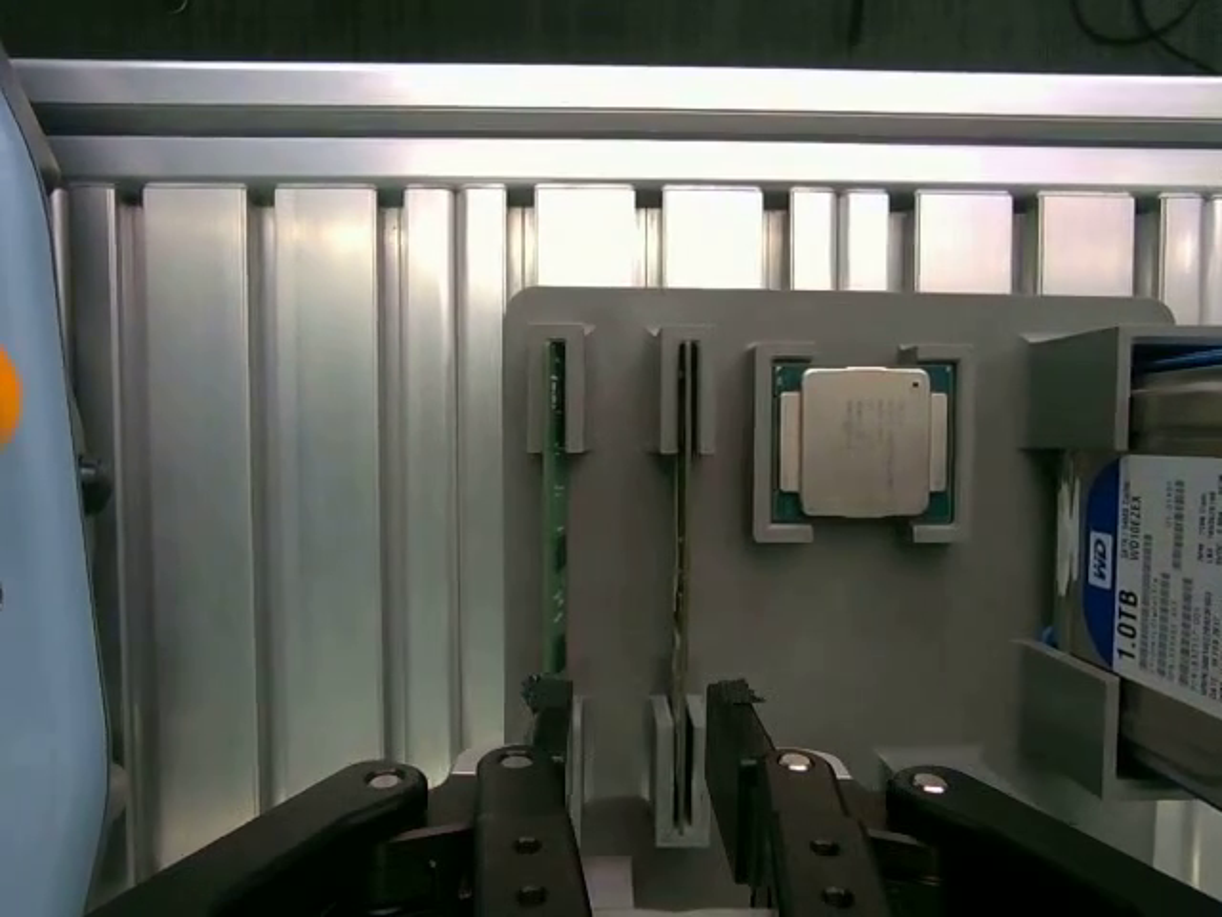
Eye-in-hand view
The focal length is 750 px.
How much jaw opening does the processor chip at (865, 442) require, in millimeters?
Approx. 37 millimeters.
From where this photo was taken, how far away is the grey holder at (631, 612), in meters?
Approx. 0.229 meters.
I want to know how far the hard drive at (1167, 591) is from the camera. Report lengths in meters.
Approx. 0.183 meters.
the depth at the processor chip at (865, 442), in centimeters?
Approx. 21.6 centimeters.
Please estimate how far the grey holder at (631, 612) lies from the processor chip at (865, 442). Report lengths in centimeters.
Approx. 8.5 centimeters.
